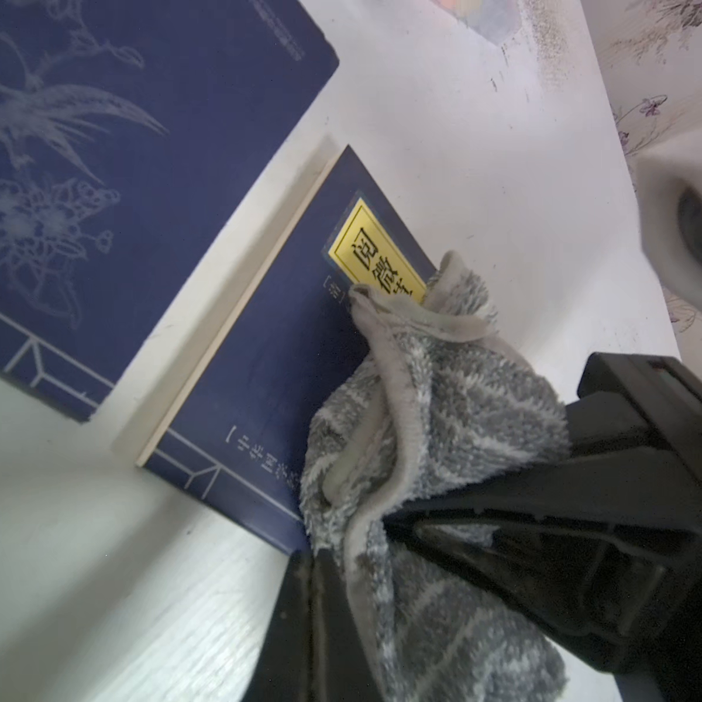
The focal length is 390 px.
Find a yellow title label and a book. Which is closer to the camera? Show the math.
Yellow title label: pixel (364, 252), depth ≈ 15.5 cm
Book: pixel (228, 444), depth ≈ 11.4 cm
Compare the depths: 11.4 < 15.5
Closer to the camera: book
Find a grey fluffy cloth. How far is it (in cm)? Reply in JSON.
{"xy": [443, 415], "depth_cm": 11.3}
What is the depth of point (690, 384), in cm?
13.4
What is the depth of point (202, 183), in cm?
11.1
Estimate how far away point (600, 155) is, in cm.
41.0
